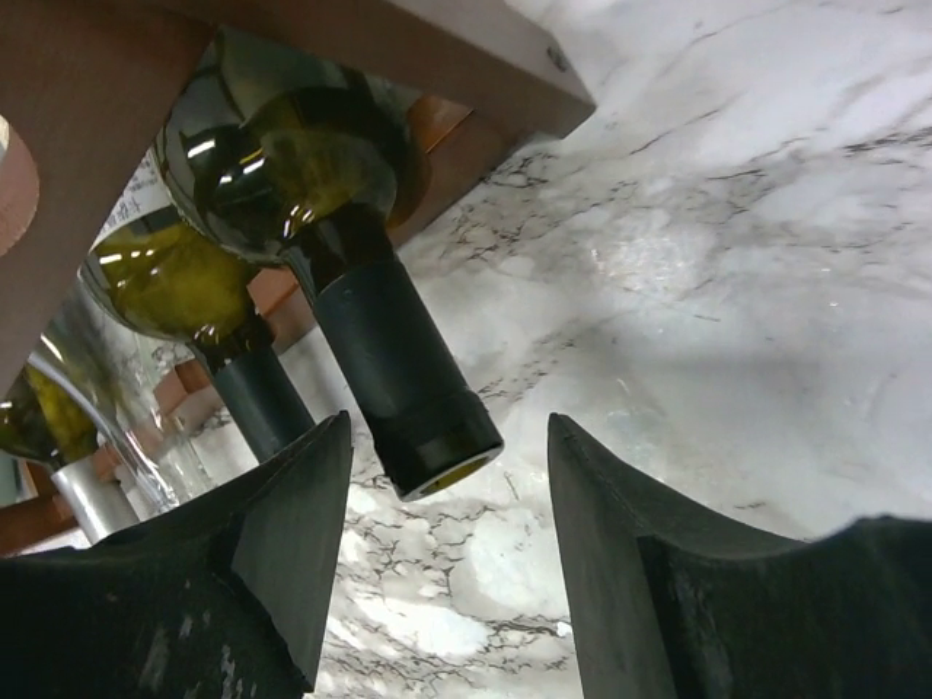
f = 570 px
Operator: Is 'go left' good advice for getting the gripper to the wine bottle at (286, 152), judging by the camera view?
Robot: yes
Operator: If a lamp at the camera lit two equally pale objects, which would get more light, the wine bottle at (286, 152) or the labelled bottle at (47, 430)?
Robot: the wine bottle
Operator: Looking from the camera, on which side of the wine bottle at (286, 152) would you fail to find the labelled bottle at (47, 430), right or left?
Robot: right
